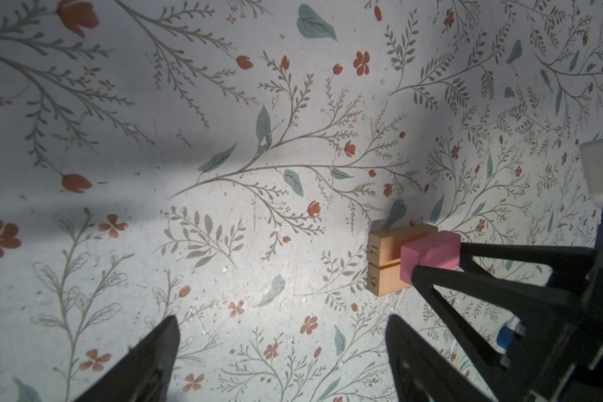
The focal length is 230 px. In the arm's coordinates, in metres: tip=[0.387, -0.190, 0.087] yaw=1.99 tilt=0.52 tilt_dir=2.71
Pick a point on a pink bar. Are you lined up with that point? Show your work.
Pink bar: at (435, 250)
Spot straight below the gripper: (238, 262)
Gap right in the picture ≈ 0.148 m
Gap up in the picture ≈ -0.001 m
Picture right, in the arm's axes = (cos(yaw), sin(yaw)) = (cos(1.99), sin(1.99)) = (-0.407, 0.913)
Picture up, in the arm's axes = (-sin(yaw), cos(yaw)) = (-0.913, -0.407)
Move = gap right × picture right + gap up × picture up = 0.148 × (-0.407, 0.913) + (-0.001) × (-0.913, -0.407) = (-0.059, 0.136) m
Goal = tip + move = (0.387, -0.190) + (-0.059, 0.136) = (0.328, -0.054) m
Length of the move = √((-0.059)² + 0.136²) = 0.148 m
Lined up (within 0.02 m)? 0.148 ≥ 0.02, so no
